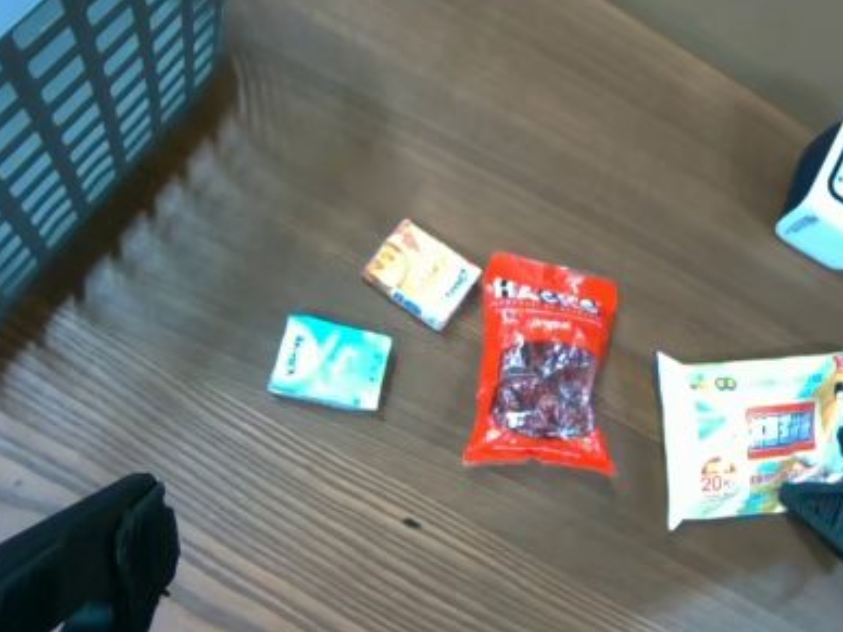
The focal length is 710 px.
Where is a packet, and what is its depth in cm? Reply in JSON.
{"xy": [548, 302], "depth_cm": 55.1}
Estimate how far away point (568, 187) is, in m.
0.623
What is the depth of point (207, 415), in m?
0.475
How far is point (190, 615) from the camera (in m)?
0.436
